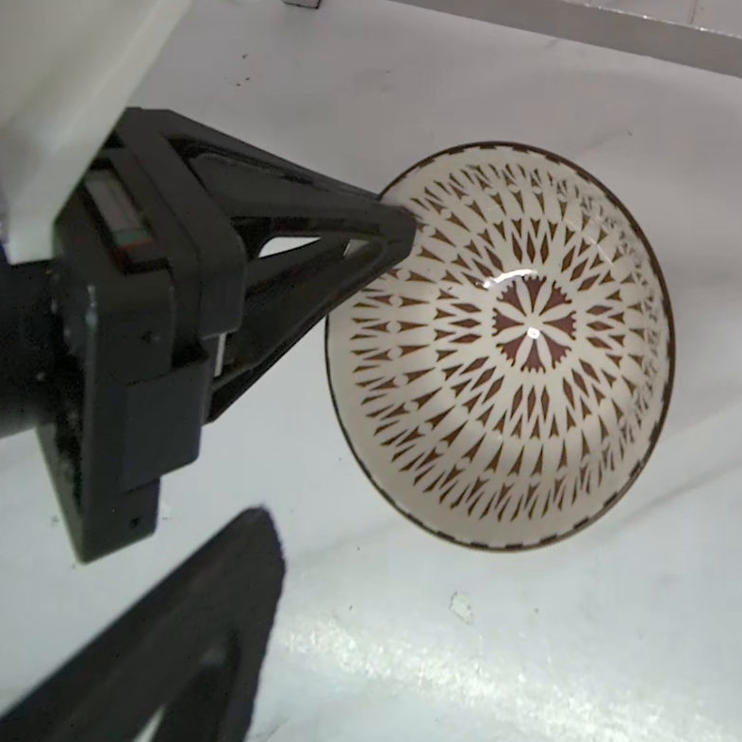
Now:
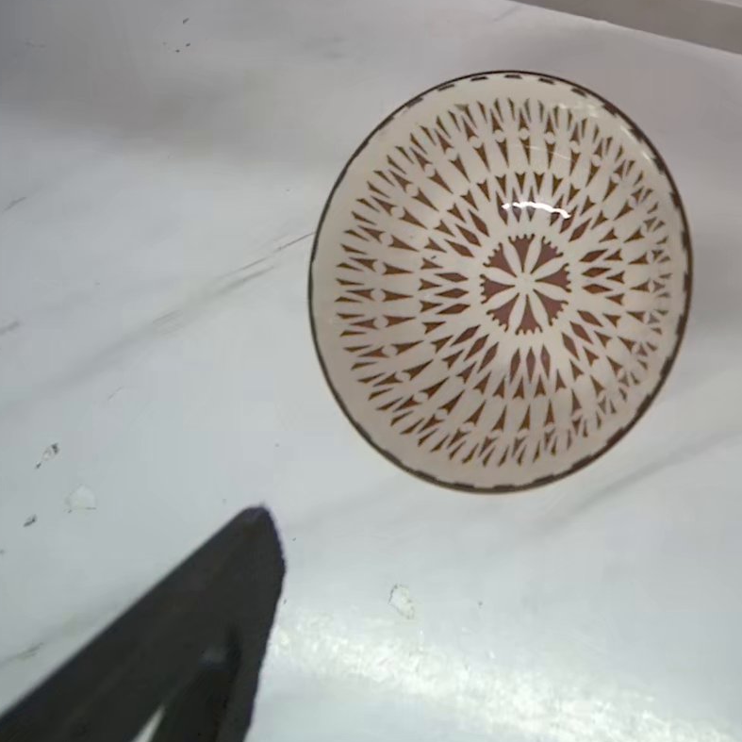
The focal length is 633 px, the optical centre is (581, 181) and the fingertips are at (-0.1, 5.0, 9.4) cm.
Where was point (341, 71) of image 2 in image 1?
[391, 101]
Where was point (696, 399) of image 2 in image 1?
[735, 415]
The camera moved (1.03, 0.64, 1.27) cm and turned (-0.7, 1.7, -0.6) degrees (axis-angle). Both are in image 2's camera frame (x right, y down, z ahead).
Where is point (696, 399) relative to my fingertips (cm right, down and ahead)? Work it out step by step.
In image 1: (735, 415)
Lens distortion: small, but non-square pixels can throw off triangulation
Depth: about 22.2 cm
Right of the camera: about 4.0 cm
Down from the camera: about 7.2 cm
From the fingertips = (right, down, depth) - fingertips = (4.0, 7.2, 22.2) - (-0.1, 5.0, 9.4) = (4.1, 2.2, 12.8) cm
Is that point where the fingertips would close? no
